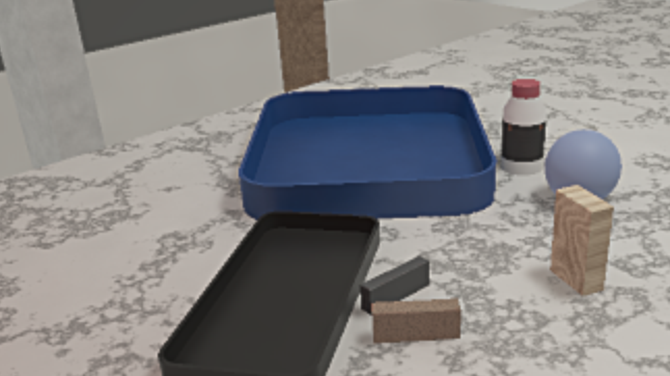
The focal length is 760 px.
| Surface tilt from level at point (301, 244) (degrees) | 0° |
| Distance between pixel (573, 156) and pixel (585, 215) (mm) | 147 millimeters |
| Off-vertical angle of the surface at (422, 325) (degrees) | 0° |
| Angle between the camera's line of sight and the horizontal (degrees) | 24° |
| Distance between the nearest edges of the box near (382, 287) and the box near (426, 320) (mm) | 21 millimeters |
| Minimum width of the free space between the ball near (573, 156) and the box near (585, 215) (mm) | 94 millimeters |
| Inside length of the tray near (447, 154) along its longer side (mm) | 296 millimeters |
